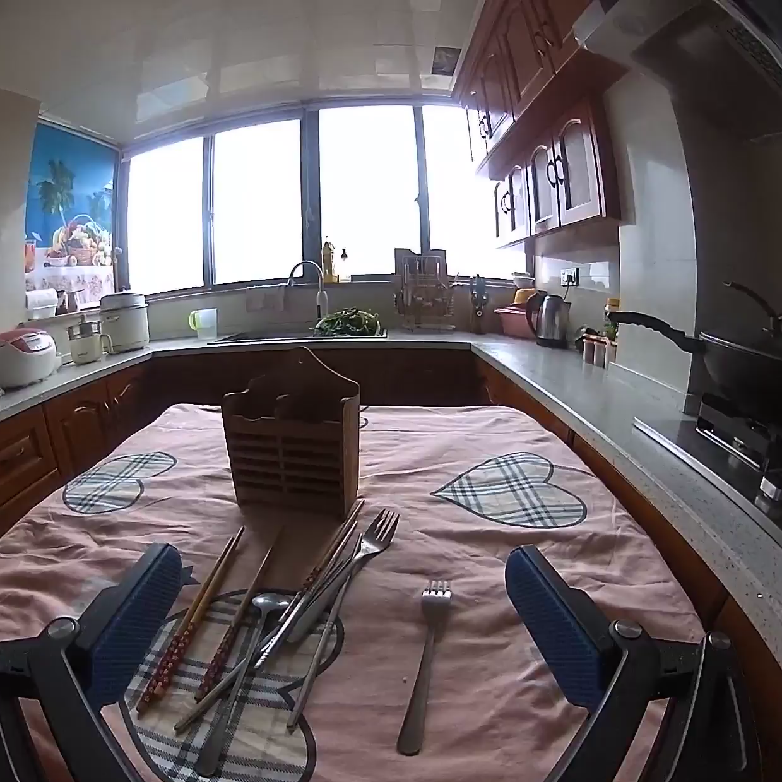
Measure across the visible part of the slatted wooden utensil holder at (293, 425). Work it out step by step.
True size ≈ 18.6 cm
Opposite edges: (289, 506), (291, 351)
Apparent size = √((291 - 289)² + (506 - 351)²) = 155 px
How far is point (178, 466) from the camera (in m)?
0.57
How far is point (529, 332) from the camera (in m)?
1.61
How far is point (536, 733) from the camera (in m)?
0.17
